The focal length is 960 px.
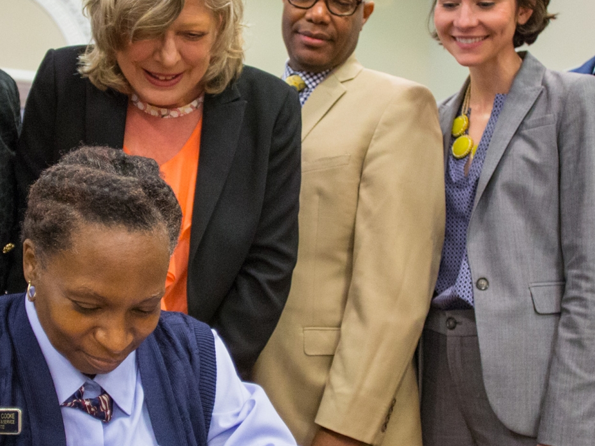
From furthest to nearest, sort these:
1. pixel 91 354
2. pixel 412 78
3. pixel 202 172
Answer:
1. pixel 412 78
2. pixel 202 172
3. pixel 91 354

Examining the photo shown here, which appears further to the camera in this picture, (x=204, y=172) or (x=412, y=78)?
(x=412, y=78)

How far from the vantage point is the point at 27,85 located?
20.2ft

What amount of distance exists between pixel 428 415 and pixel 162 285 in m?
0.94

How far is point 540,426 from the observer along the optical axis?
1.93 metres

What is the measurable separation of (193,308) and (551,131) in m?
0.86

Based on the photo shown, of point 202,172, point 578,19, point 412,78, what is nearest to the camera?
point 202,172

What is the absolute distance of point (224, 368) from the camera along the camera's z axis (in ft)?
5.04

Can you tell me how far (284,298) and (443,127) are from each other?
2.18ft

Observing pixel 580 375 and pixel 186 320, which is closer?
pixel 186 320

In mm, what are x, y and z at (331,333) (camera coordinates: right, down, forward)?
(71, 235, 2053)

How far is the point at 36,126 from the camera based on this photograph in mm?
1908

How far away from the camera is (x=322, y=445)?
6.39ft

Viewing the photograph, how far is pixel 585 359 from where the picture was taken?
1.92 m

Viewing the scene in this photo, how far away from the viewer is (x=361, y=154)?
83.5 inches

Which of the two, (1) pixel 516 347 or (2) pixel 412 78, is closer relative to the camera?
(1) pixel 516 347

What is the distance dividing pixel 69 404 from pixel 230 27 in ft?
2.86

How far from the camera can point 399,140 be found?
2.09 m

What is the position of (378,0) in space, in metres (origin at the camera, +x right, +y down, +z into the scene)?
(0.61, -1.69, 7.40)

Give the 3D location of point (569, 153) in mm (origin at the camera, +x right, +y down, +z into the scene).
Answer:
(571, -147, 2067)

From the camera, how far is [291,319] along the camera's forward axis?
2.08m

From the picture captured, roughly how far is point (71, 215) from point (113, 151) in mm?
175

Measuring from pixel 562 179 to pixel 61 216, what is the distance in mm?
1155
